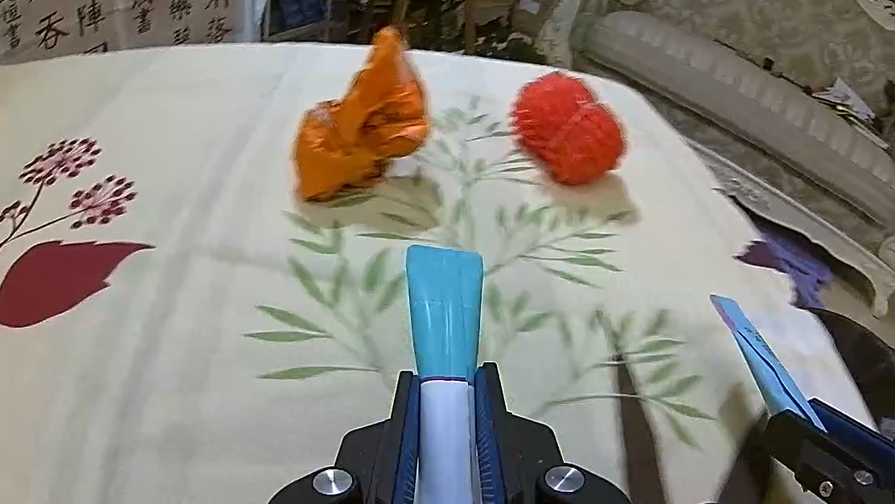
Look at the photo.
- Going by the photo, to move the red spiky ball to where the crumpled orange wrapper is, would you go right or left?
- Left.
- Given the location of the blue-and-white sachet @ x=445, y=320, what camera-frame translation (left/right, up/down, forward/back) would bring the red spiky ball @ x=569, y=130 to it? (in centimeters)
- Left: 7.0 centimeters, down: 9.0 centimeters, back: 13.4 centimeters.
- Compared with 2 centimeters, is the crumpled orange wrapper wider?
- Yes.
